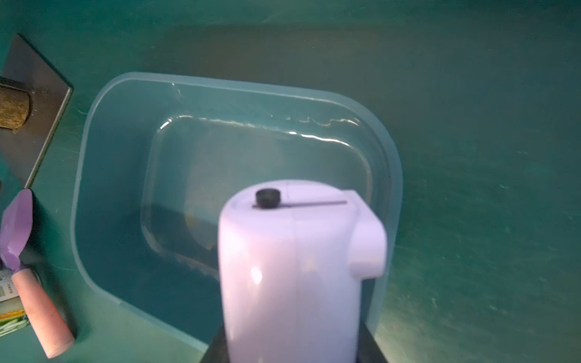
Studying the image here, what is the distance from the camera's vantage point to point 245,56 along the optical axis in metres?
0.243

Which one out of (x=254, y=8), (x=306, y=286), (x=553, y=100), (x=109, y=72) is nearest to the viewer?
(x=306, y=286)

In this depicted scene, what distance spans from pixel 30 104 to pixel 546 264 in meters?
0.554

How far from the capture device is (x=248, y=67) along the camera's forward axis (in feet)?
0.791

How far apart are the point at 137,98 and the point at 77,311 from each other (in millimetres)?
258

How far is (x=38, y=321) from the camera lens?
0.271 meters

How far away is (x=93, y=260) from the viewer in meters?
0.204

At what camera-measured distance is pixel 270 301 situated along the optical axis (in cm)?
6.0

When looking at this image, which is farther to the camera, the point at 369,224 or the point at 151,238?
the point at 151,238

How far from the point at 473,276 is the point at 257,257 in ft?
0.614

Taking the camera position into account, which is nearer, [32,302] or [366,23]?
[366,23]

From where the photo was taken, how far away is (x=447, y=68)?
192 mm

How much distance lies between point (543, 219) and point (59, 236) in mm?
478

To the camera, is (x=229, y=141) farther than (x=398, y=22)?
Yes

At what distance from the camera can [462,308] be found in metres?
0.181

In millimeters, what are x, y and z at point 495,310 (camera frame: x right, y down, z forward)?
(139, 83, 176)

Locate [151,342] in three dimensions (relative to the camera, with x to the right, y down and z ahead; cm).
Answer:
(-14.8, 16.1, 26.2)

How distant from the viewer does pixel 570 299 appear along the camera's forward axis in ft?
0.542

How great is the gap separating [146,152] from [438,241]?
27.5 cm

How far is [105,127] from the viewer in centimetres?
21.4

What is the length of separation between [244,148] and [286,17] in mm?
114

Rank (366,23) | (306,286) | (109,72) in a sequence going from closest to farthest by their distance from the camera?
1. (306,286)
2. (366,23)
3. (109,72)

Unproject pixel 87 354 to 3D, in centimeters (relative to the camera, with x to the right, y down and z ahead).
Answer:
(-24.3, 19.3, 28.9)
